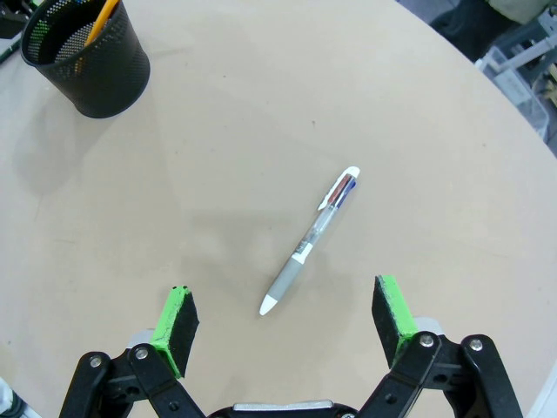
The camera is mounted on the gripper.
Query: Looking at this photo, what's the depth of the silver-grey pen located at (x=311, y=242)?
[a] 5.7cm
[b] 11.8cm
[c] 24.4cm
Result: c
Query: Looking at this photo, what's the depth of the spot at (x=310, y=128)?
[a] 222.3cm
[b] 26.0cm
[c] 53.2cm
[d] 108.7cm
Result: b
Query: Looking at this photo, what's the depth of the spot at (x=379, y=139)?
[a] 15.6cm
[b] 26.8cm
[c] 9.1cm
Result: b
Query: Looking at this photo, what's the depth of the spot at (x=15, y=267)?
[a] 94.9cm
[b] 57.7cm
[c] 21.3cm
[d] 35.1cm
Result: c
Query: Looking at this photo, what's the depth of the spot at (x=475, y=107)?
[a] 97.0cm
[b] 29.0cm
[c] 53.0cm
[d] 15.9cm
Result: b
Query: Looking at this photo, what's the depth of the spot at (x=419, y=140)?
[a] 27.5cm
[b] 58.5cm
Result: a
